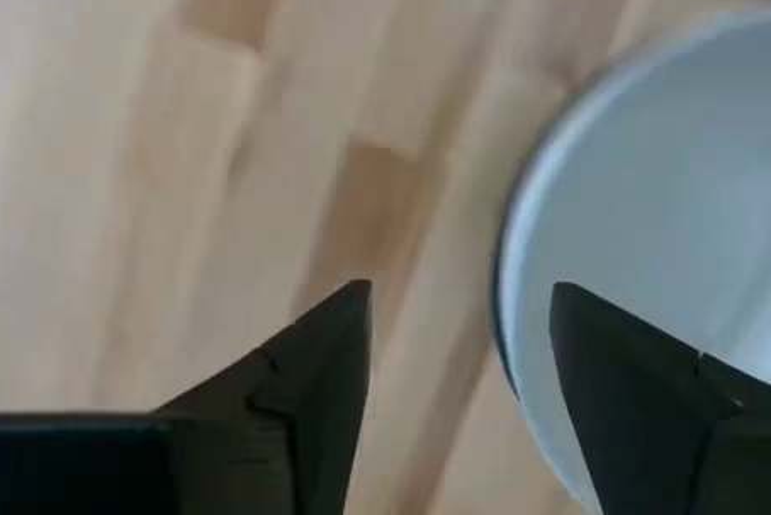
Q: Lateral shift needed to align the end effector with the white bowl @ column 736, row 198?
a. right 4 in b. left 4 in
A: a
Q: How far ahead of your fingertips is the white bowl, counting only the way the gripper faces?
a. 8 in b. 16 in c. 4 in
A: c
